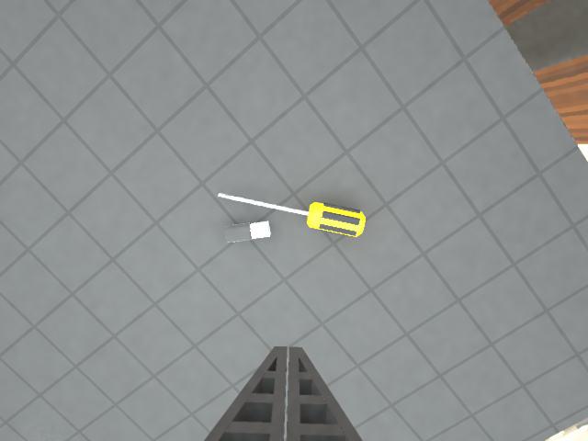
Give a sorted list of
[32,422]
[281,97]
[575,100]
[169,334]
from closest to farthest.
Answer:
1. [281,97]
2. [169,334]
3. [32,422]
4. [575,100]

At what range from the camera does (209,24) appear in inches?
9.67

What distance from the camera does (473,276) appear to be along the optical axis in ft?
0.92

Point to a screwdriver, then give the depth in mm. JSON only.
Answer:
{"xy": [322, 216], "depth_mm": 253}

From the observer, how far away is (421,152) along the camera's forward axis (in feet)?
0.85

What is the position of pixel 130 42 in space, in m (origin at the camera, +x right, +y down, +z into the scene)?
(-0.126, -0.136, 0.251)

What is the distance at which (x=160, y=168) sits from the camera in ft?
0.89

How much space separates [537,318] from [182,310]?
12.47 inches

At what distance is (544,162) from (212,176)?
266 millimetres

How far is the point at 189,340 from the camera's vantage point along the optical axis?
0.31m

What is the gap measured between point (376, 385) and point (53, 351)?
1.021 ft

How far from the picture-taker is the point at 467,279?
283mm

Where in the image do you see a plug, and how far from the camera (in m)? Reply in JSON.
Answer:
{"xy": [246, 231], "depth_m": 0.267}

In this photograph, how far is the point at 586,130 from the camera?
677mm

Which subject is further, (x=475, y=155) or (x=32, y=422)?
(x=32, y=422)

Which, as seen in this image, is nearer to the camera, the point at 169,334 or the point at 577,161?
the point at 577,161

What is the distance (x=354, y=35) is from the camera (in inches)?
9.58

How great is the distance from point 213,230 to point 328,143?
0.397 ft

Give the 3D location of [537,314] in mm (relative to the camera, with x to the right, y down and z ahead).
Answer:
(214, 83, 287)
